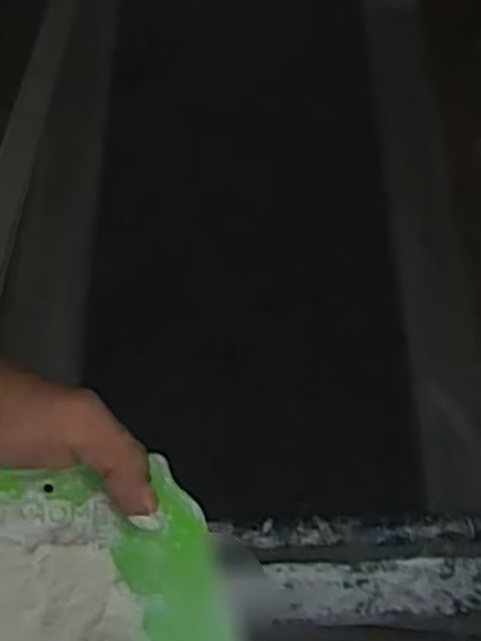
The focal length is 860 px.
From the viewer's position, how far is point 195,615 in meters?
0.396

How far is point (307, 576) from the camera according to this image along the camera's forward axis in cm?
112.0

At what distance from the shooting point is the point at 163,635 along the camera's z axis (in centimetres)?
38.7

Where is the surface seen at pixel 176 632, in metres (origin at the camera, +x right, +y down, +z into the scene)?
(-0.028, 0.137, 0.389)

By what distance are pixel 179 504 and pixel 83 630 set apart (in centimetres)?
7.3

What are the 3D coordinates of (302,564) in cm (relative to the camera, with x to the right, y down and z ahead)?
(8.1, 31.4, 112.9)

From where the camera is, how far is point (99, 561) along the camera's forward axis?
38.6cm

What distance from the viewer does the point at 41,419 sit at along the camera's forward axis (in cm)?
38.4

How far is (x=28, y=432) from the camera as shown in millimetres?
384

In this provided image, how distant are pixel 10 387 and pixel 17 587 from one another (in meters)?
0.084

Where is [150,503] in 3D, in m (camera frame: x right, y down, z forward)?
(-0.040, 0.083, 0.398)

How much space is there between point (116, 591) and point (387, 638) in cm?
79.0

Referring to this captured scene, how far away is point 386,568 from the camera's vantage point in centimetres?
111.8

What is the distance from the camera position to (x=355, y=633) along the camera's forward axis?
1.084 meters

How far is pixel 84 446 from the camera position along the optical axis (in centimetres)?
39.0

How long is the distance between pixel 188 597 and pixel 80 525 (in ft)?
0.192
